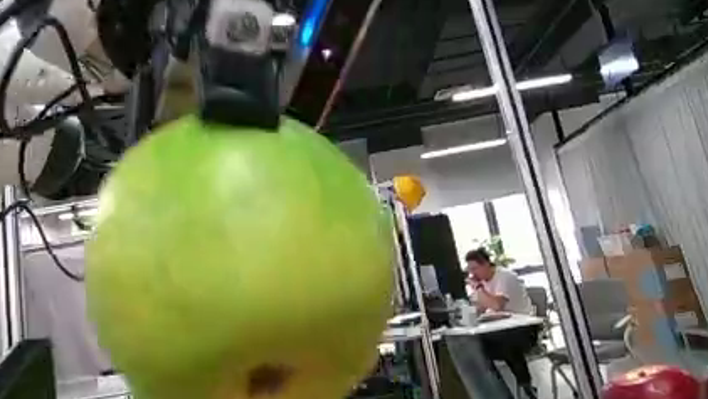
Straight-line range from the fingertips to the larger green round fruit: 2 cm.
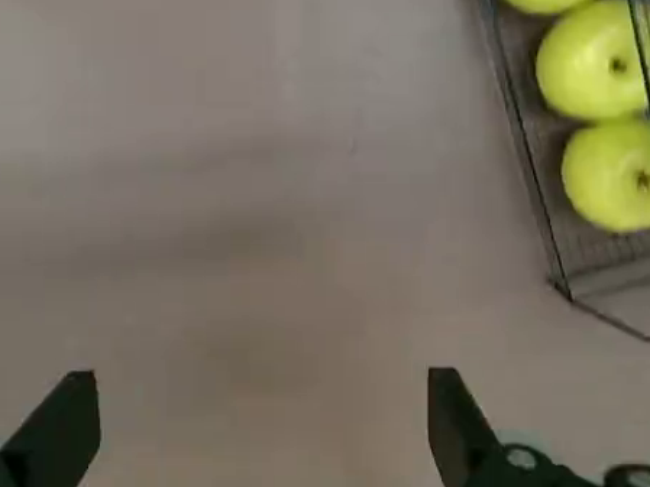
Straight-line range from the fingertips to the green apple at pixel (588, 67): 45 cm.
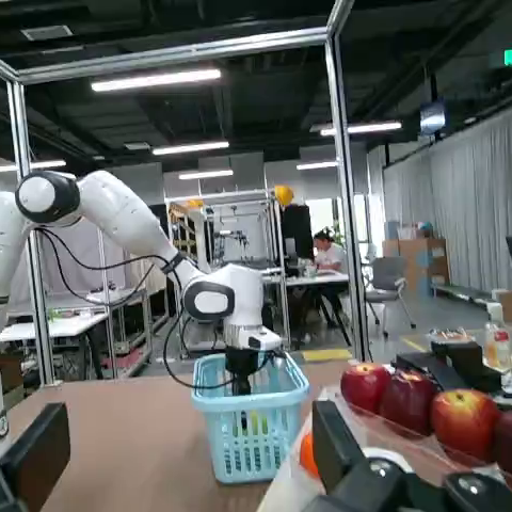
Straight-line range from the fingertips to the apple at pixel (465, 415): 44 cm.
